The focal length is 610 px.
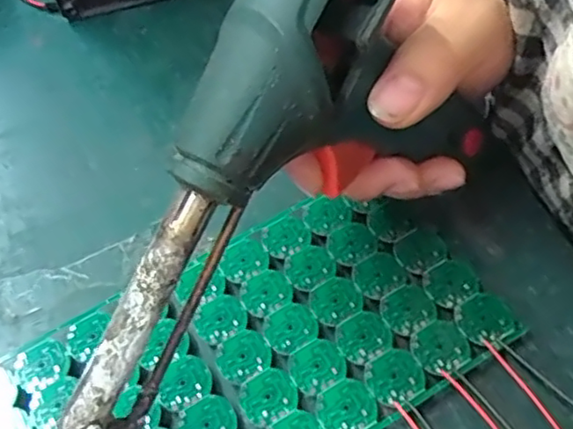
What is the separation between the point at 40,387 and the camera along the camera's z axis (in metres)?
0.234

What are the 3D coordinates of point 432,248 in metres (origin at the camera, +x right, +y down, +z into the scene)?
(0.061, 0.014, 0.268)

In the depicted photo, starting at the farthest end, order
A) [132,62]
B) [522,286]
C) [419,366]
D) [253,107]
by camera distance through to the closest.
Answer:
[132,62] → [522,286] → [419,366] → [253,107]

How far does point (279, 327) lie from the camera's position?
247mm

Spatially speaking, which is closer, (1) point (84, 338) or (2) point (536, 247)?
(1) point (84, 338)

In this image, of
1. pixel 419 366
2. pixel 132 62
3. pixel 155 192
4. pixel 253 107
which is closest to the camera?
pixel 253 107

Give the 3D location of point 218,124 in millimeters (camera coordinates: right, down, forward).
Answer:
(-19, -25, 167)

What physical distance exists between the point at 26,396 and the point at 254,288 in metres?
0.097

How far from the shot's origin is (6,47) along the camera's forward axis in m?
0.371

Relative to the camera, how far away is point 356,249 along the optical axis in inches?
10.56

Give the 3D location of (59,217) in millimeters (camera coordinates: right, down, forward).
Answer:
(-109, 2, 288)

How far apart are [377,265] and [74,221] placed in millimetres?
142

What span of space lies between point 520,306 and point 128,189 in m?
0.183

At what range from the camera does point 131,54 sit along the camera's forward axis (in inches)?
14.14

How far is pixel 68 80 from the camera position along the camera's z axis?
0.350m

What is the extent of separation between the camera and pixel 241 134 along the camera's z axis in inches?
6.57

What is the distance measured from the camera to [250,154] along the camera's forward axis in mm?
169

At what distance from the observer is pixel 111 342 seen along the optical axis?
17.7 centimetres

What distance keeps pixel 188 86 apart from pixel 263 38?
18.2 cm

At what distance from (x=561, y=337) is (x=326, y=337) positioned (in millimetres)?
92

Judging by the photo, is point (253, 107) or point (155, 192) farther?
point (155, 192)

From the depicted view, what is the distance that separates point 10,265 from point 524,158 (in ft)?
0.769
